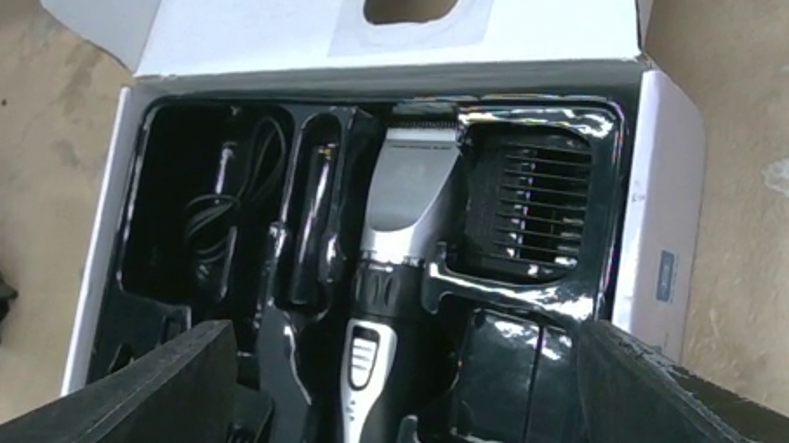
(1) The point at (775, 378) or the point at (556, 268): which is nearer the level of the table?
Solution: point at (775, 378)
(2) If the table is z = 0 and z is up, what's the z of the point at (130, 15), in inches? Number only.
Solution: 2.7
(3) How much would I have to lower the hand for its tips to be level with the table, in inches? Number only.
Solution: 6.0
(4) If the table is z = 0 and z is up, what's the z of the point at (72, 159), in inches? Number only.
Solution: 0.0
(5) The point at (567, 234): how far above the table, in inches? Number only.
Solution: 2.0
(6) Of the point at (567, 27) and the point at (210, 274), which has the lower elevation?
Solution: point at (210, 274)
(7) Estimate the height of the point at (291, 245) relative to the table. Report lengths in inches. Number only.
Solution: 2.0
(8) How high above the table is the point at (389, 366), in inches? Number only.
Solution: 2.0
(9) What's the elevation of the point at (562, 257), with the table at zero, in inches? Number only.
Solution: 2.0
